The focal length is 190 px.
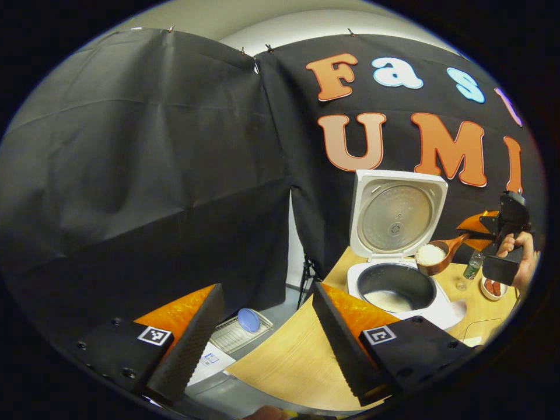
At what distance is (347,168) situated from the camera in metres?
0.844

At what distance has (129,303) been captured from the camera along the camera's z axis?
1.087 ft

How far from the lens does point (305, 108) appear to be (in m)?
0.874

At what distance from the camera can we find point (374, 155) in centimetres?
72.5

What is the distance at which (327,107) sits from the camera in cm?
78.8

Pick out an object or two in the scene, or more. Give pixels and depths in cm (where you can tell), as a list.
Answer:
- wooden spoon [437, 254]
- rice cooker [396, 286]: 41.7 cm
- wire rack [235, 332]

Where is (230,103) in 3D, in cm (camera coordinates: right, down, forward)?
(-20.6, -53.4, 67.4)

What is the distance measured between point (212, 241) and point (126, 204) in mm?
325

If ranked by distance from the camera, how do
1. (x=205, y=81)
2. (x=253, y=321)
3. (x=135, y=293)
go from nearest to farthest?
(x=135, y=293) < (x=205, y=81) < (x=253, y=321)

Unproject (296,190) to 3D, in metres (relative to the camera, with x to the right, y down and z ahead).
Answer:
(0.096, -0.126, 1.053)

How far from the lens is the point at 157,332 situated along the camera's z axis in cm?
5.6

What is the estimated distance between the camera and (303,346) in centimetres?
34.1

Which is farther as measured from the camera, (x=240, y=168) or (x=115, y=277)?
(x=240, y=168)

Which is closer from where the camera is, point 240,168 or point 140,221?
point 140,221

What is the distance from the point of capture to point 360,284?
0.383 metres

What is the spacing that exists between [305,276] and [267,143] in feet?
3.315

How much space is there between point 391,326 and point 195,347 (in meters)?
0.105

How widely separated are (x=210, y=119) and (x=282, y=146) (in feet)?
1.597
